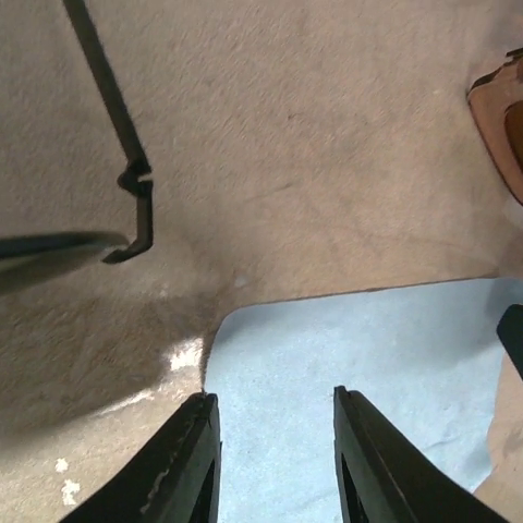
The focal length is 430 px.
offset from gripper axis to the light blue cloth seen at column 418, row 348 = right by 5.3 centimeters; down by 2.5 centimeters
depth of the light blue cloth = 15.7 centimeters
